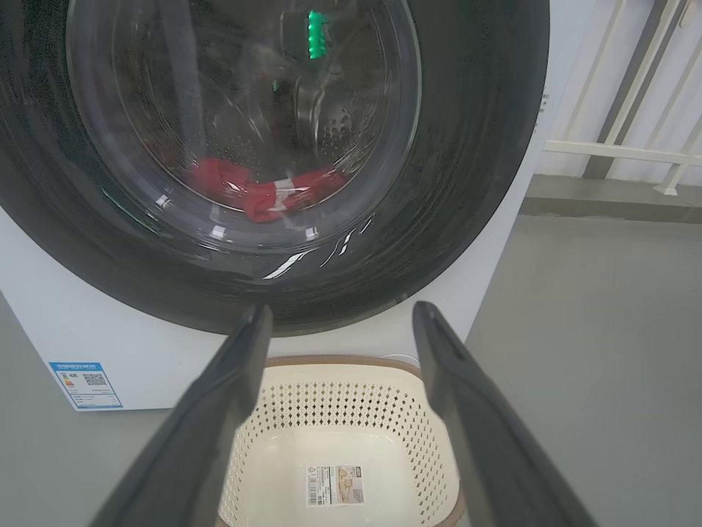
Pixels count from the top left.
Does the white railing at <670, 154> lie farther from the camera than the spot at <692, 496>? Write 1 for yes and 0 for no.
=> 1
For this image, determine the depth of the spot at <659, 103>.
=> 113.0cm
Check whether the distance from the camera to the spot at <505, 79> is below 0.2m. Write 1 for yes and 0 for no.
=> 0
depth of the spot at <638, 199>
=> 120.8cm
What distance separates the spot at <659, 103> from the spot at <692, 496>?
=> 117.8cm
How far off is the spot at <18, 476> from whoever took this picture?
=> 45.2cm
